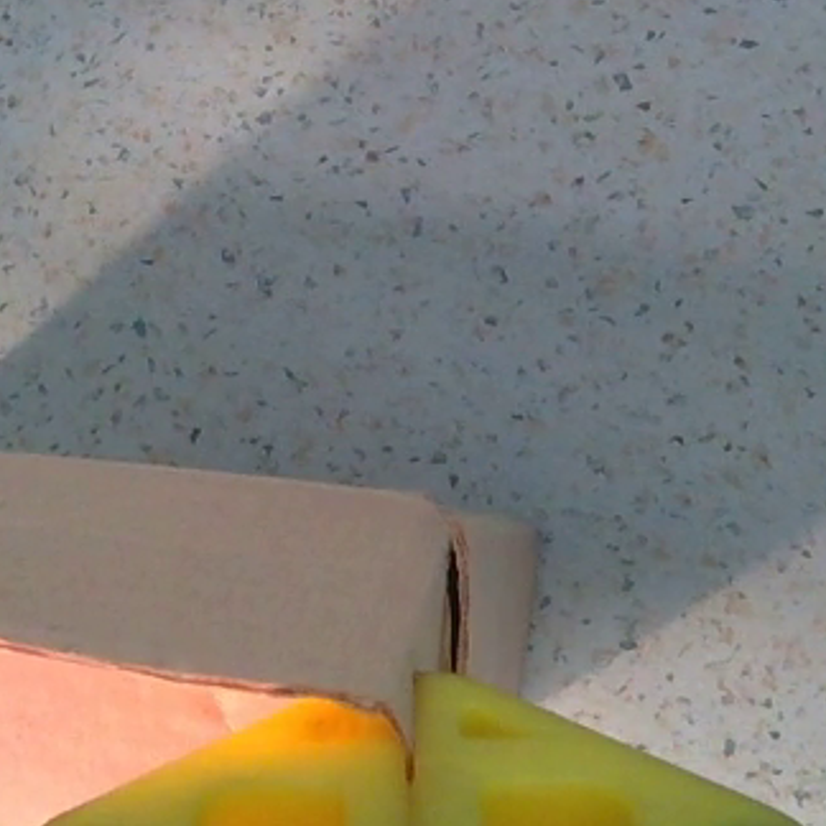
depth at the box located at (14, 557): 4.4 inches
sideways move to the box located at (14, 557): left 1.7 inches
